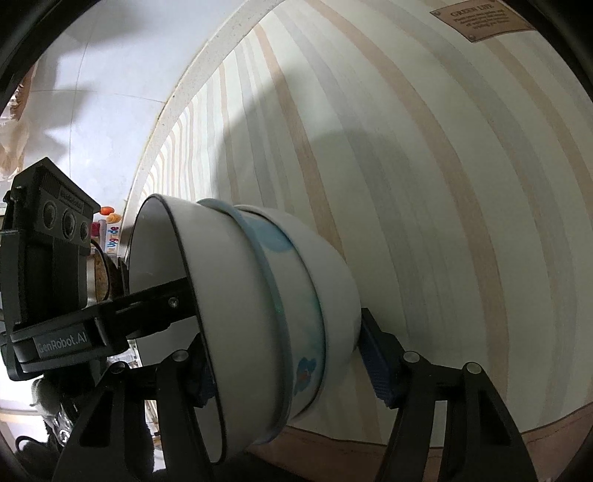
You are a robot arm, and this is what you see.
Input: What's farther from the viewpoint: point column 473, row 168 or point column 123, row 190?
Output: Looking at point column 473, row 168 and point column 123, row 190, the one further back is point column 123, row 190.
Input: More than 10 cm between the camera and point column 426, row 365? Reply YES or NO.
Output: NO
Input: Point column 293, row 56 is it farther from camera than point column 228, row 112? Reply YES or NO.
Output: NO
Input: What depth would a depth sensor at the camera report for point column 411, row 360? [cm]
Output: From where the picture was taken, point column 411, row 360 is about 7.1 cm away.
Input: Estimate how far point column 473, row 168 lies from point column 293, row 56 in the physical scene. [cm]
Output: A straight line from point column 293, row 56 to point column 473, row 168 would be 17.0 cm long.
Input: Report the depth value at point column 347, row 82. [cm]
Output: Point column 347, row 82 appears at a camera distance of 11.5 cm.
